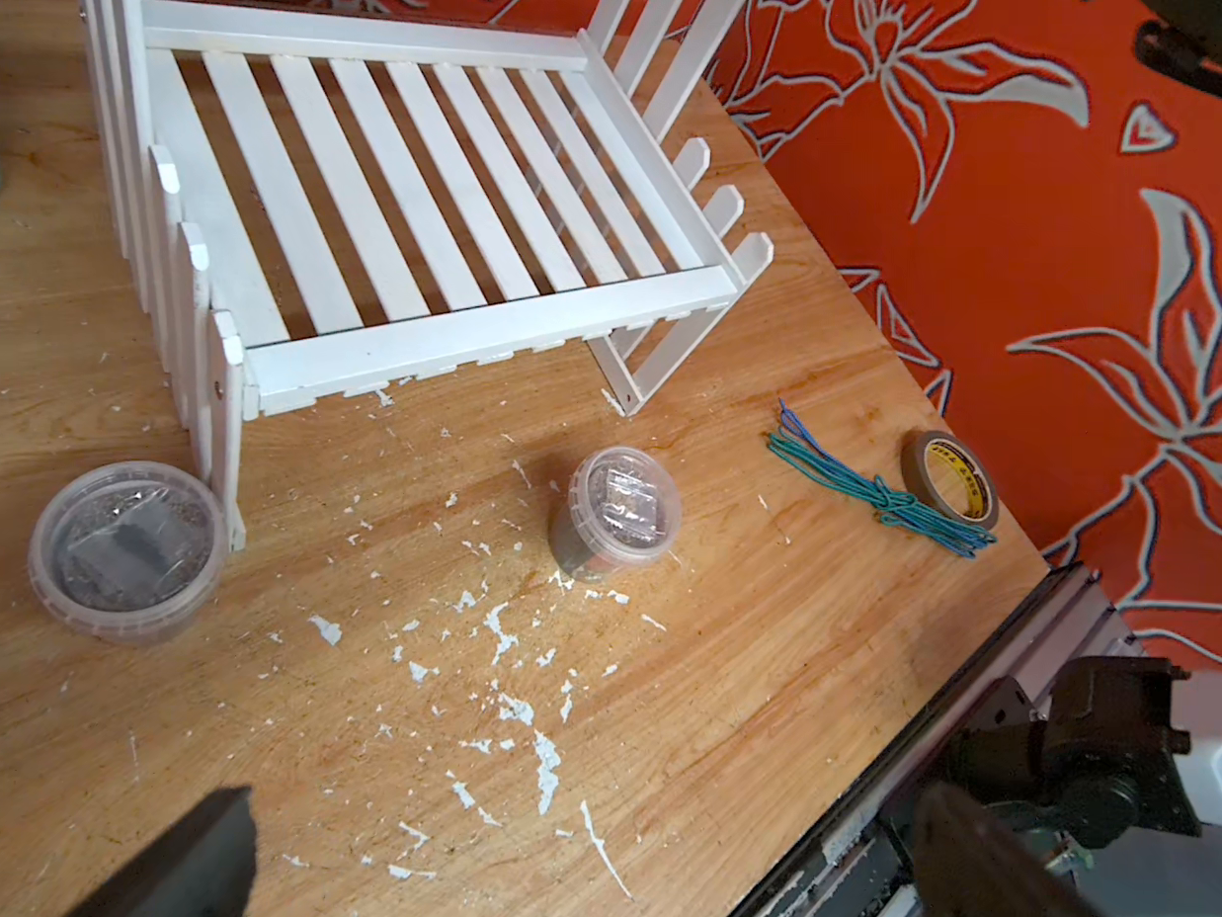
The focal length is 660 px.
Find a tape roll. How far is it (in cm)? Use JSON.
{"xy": [932, 454], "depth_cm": 63.7}
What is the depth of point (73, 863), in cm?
27.1
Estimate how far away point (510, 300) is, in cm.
33.5
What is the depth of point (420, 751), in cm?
34.3
